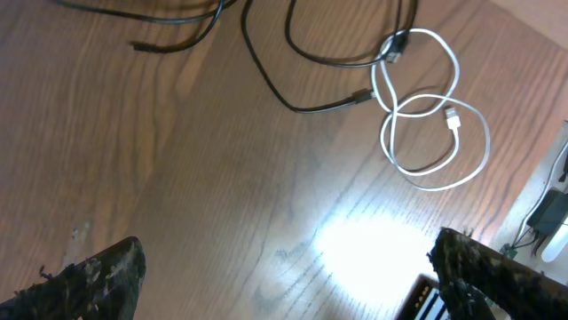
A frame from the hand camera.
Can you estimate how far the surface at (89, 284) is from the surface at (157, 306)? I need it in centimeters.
35.6

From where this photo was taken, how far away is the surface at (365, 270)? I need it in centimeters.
38.8

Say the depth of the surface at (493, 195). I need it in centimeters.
38.8

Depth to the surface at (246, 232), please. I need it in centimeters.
36.4

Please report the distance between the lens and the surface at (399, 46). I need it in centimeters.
34.4

